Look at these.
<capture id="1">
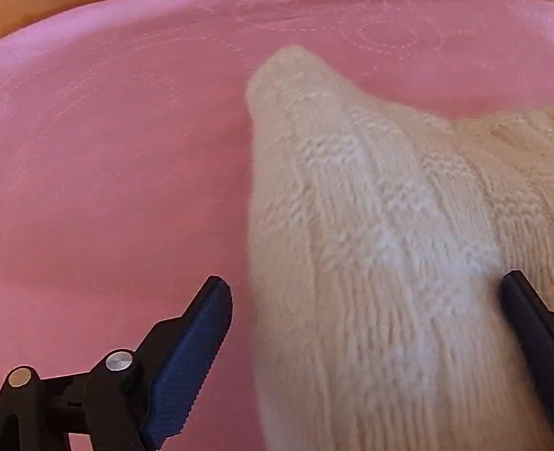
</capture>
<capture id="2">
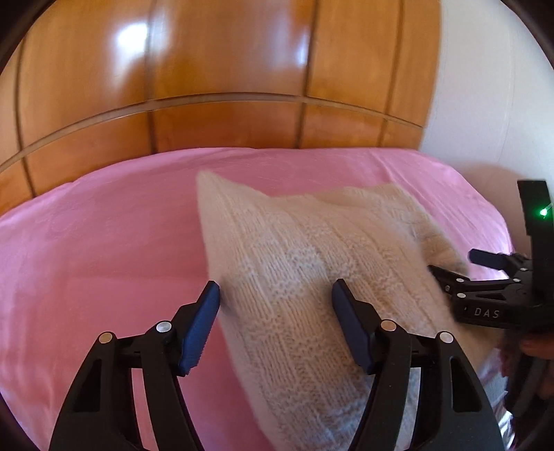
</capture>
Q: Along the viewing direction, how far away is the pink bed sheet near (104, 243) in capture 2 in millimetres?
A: 195
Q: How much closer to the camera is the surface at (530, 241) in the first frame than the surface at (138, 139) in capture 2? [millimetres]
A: 263
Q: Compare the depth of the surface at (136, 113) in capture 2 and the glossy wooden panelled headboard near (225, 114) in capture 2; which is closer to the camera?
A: surface at (136, 113) in capture 2
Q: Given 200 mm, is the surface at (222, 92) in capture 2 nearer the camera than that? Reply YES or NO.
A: NO
